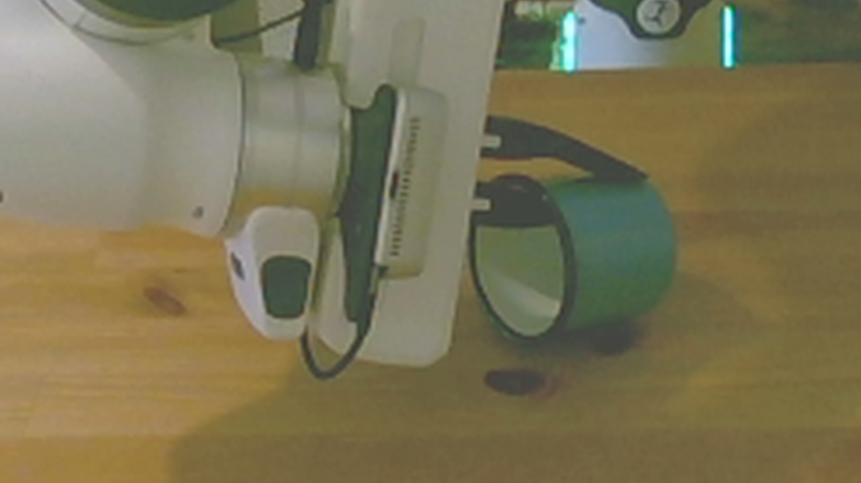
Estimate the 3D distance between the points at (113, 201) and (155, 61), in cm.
6.4
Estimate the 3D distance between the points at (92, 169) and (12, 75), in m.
0.051
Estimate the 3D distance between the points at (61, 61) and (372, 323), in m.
0.197
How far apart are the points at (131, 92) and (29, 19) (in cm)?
5.7
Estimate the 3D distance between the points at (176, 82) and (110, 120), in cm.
3.7
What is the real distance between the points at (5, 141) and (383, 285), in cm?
19.5
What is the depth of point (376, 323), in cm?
67.3
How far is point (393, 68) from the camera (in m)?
0.651
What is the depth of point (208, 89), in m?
0.607
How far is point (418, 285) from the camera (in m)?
0.676
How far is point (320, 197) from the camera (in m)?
0.624
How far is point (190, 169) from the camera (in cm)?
60.1
